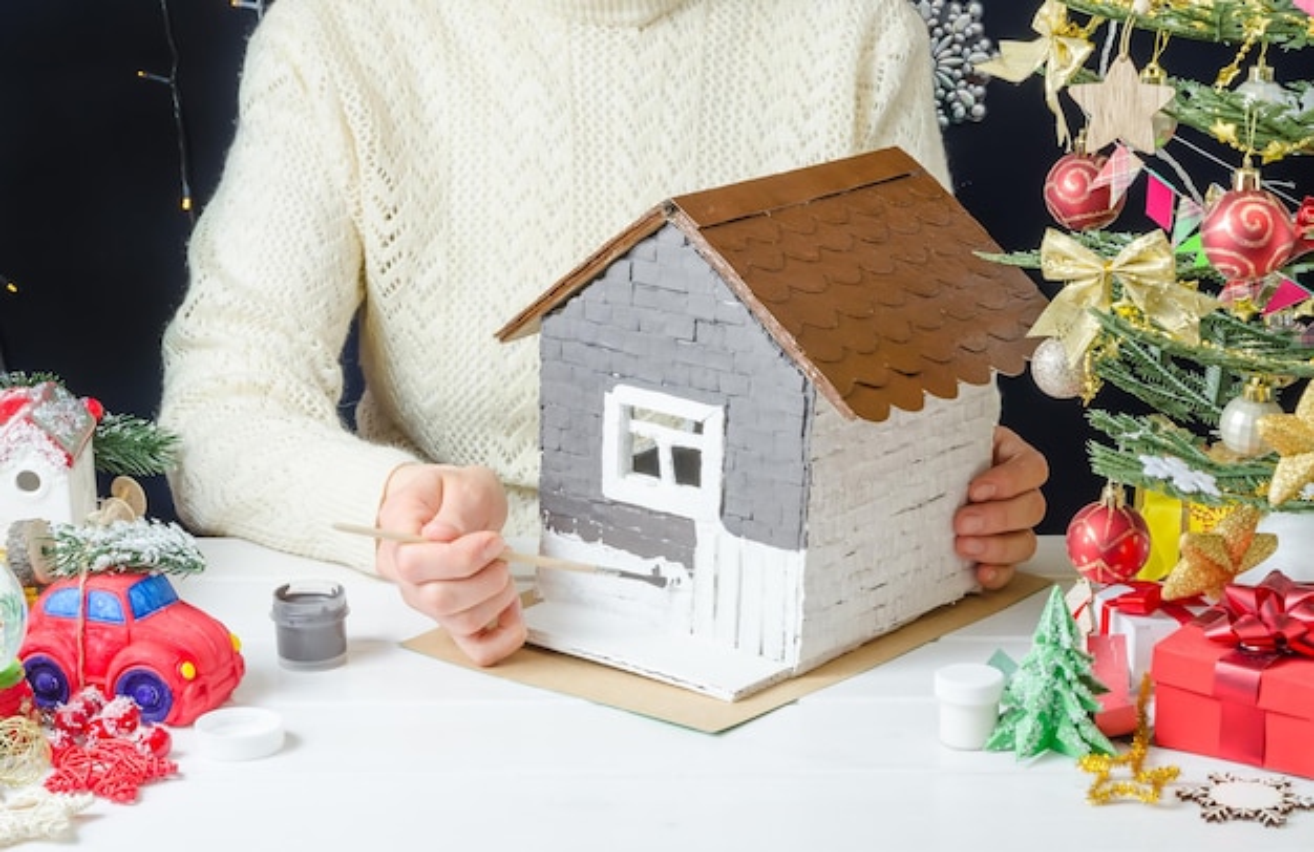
Query: Between the gold star ornament at x=1130, y=760 and the gold bow ornament at x=1096, y=290, what's the distance in feet?
Result: Estimated: 0.9 ft.
Query: If I'm looking through this camera, how far away is the red bauble ornament at x=1247, y=229 in feet?
Result: Its depth is about 4.8 ft.
Query: Please verify whether the lens is less than 8 ft from the gold star ornament at x=1130, y=760.
Result: yes
Query: Estimate the real-world distance between the red bauble ornament at x=1247, y=229 and the small green tree figurine at x=1052, y=693. Give it in feet.
Result: About 1.0 ft apart.
Query: What distance is the gold bow ornament at x=1096, y=290 from the camera at in feet?
Result: Approximately 5.1 ft.
Query: How far from the camera would you say the paintbrush is in feet?
Result: The paintbrush sits about 5.6 ft away.
Query: Estimate depth: the small green tree figurine. Give it in feet.
Result: Its depth is about 5.2 ft.
